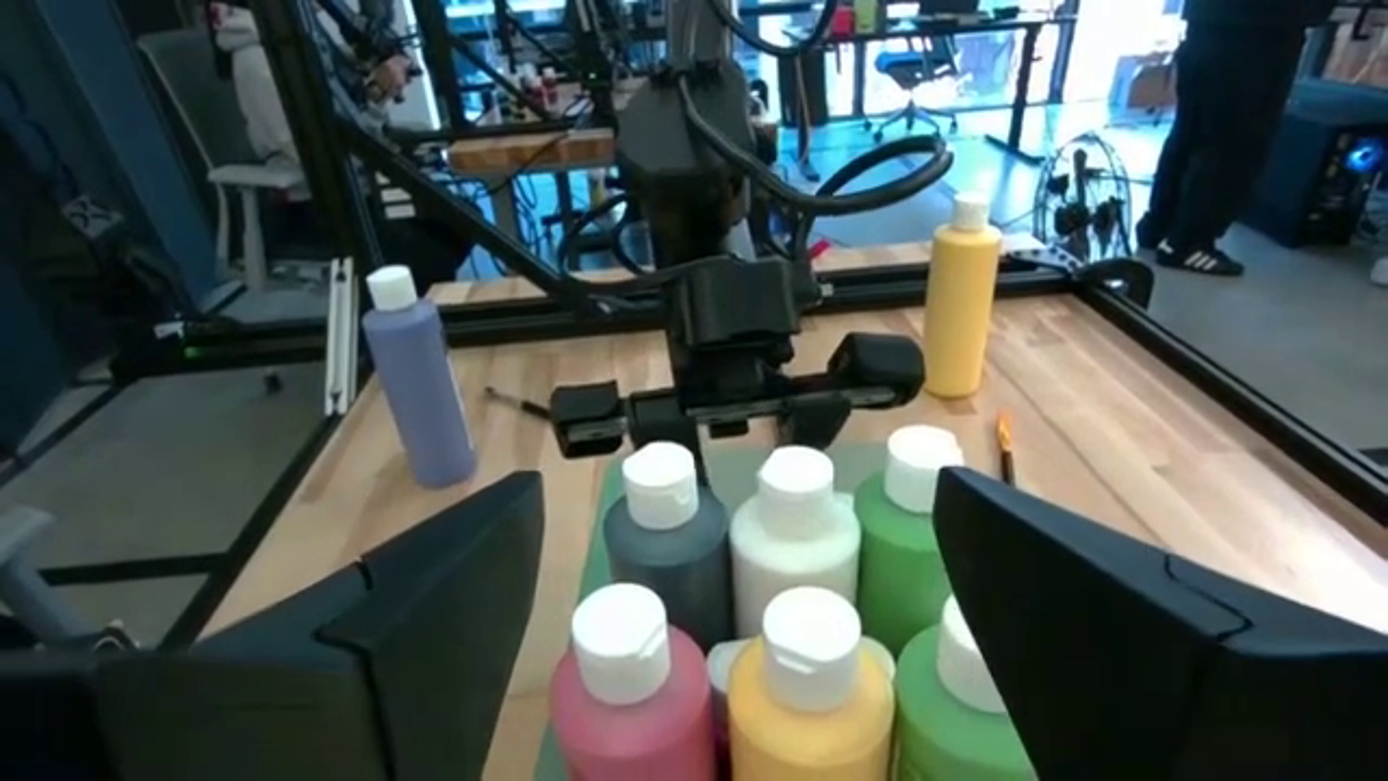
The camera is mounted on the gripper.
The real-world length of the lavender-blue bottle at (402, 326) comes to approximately 16.6 cm.
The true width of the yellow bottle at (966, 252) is 4.8 cm.
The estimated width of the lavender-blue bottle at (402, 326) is 4.6 cm.
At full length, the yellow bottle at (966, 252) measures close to 16.4 cm.
